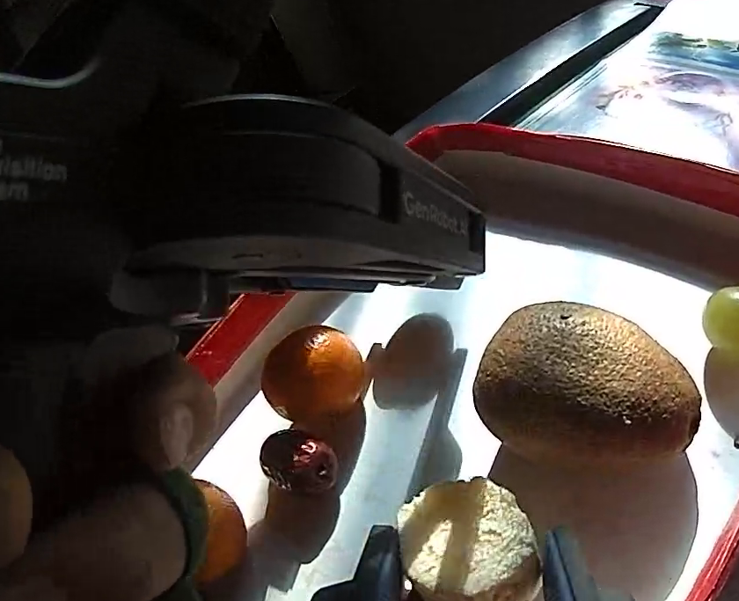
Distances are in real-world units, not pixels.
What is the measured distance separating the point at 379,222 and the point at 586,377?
72mm

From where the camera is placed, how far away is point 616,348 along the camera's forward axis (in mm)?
124

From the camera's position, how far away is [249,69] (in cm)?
153.9

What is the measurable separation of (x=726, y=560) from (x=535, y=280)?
13.6cm

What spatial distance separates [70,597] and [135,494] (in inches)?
0.86

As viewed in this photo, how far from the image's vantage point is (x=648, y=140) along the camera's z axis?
0.25 metres

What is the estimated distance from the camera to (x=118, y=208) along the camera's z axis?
0.06 meters

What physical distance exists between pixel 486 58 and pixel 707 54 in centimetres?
138.8

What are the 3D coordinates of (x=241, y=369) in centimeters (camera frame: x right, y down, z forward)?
(-5.8, 2.9, 23.8)

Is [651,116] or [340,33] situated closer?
[651,116]

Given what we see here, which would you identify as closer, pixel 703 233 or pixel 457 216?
pixel 457 216

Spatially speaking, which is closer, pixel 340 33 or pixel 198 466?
pixel 198 466

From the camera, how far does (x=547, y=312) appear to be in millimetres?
140

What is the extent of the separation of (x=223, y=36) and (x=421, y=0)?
1724 mm

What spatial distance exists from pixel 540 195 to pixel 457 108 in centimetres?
13.5

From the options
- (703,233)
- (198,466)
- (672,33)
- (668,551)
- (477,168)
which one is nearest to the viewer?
(668,551)

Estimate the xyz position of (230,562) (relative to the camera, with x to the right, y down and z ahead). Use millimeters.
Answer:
(-50, 84, 162)

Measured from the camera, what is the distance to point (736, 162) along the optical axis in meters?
0.21

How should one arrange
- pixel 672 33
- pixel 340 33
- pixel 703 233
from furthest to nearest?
pixel 340 33, pixel 672 33, pixel 703 233

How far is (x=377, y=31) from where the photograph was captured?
172.7cm

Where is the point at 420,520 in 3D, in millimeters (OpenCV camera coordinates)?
(10, 49, 113)

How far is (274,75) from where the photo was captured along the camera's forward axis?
5.265ft

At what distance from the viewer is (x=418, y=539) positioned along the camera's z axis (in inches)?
4.33
